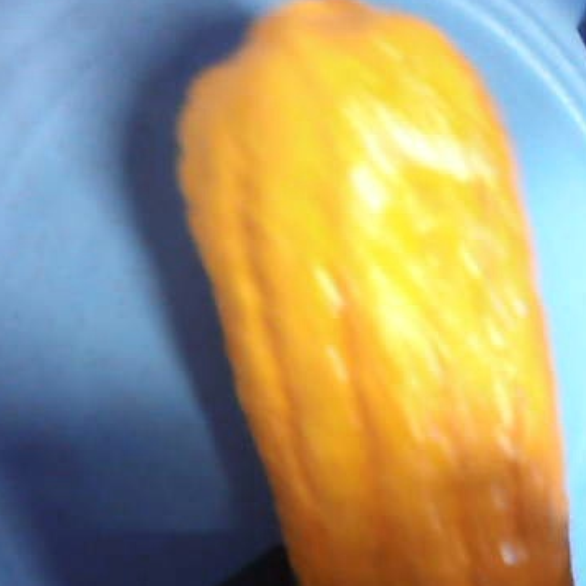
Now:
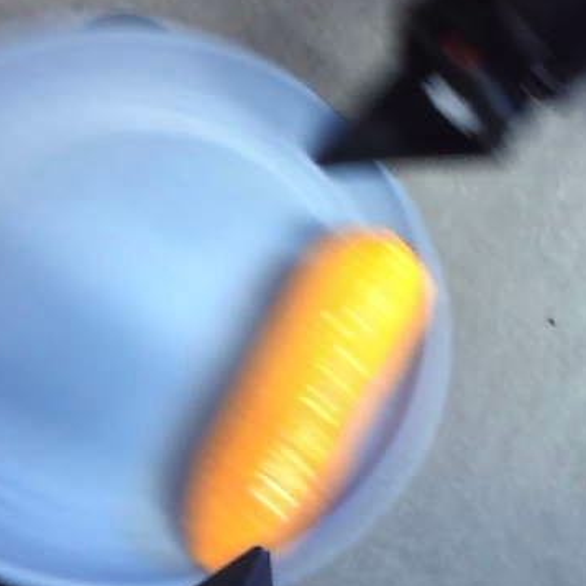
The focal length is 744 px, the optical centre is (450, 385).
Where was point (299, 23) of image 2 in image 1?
out of view
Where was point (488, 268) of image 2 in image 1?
out of view
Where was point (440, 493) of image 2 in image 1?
hidden
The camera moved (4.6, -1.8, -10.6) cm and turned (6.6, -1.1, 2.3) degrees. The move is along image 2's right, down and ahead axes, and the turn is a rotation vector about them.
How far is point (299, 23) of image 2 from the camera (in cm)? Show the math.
Match in image 1: out of view, so can't triangulate
Depth ≈ 39.0 cm
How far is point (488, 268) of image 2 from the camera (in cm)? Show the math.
Match in image 1: out of view, so can't triangulate
Depth ≈ 40.8 cm
